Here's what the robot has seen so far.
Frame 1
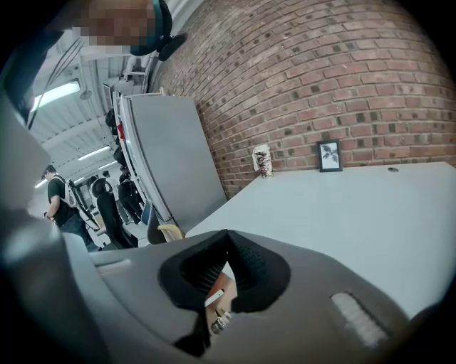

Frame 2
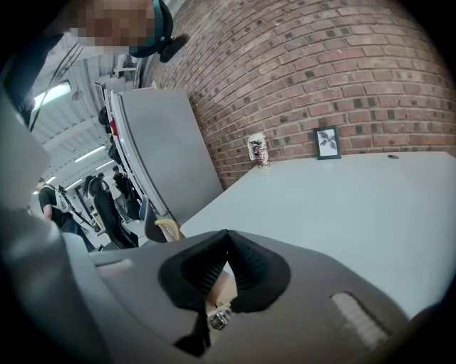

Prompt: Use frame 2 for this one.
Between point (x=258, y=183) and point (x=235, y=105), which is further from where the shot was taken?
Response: point (x=235, y=105)

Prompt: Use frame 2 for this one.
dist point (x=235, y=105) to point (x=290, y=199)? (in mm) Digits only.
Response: 629

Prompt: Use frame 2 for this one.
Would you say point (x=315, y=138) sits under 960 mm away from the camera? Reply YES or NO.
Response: YES.

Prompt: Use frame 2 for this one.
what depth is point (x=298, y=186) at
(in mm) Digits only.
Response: 312

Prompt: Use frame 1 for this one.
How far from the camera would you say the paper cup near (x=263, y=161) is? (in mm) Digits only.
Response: 555

